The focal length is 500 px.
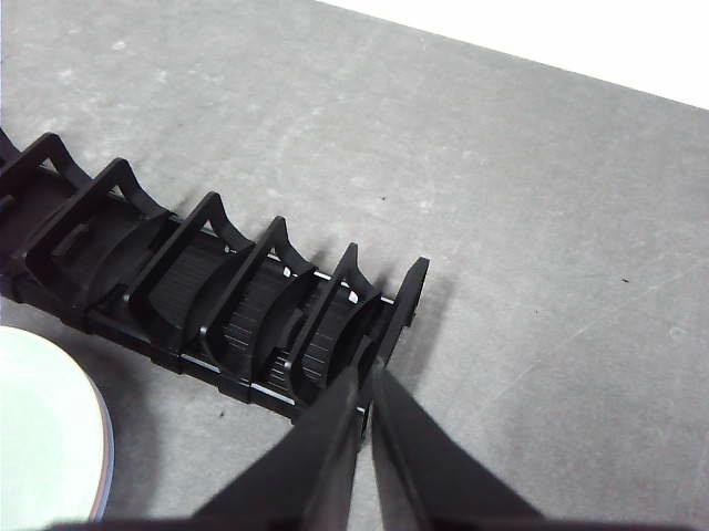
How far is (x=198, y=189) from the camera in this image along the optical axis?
46.5cm

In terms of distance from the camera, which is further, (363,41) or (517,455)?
(363,41)

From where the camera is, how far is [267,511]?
0.067 m

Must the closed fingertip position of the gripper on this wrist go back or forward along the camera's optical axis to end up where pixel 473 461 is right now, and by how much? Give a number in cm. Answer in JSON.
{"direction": "back", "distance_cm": 4.4}

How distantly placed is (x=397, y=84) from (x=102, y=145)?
0.318 meters

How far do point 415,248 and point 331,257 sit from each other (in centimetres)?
7.5

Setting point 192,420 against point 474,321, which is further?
point 474,321

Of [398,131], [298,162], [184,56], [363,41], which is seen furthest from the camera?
[363,41]

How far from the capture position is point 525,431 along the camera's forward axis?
355 mm

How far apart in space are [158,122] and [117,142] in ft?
0.149

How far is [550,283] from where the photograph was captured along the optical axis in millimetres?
429

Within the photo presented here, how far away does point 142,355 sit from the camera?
0.371 metres

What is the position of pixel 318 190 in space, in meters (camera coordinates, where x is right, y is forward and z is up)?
(-0.043, 0.474, 0.070)

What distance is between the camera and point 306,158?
19.59 inches

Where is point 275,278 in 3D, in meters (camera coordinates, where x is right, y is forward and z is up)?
(-0.070, 0.399, -0.011)

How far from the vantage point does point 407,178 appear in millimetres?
491

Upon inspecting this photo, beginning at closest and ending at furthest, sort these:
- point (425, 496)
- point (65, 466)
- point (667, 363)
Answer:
point (425, 496) < point (65, 466) < point (667, 363)

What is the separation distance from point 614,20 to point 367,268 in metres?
0.407

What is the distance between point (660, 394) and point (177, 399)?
1.164 feet

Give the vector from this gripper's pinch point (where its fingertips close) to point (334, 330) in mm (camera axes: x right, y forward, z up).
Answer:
(-23, 259, -21)

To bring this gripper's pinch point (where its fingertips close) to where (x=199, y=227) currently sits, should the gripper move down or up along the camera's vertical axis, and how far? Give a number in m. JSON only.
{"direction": "up", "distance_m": 0.056}

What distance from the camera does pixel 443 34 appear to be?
640mm

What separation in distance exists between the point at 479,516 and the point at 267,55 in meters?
0.607

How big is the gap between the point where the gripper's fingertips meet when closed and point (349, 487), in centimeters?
2.5

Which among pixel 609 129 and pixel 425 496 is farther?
pixel 609 129

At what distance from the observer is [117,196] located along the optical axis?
405 mm

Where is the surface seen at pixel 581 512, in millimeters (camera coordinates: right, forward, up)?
(142, 327, -162)
